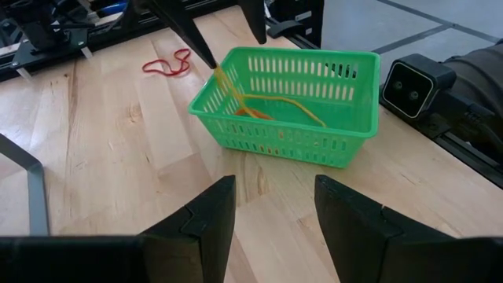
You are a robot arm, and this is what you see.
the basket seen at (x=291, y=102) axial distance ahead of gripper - 190 mm.
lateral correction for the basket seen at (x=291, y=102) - Right.
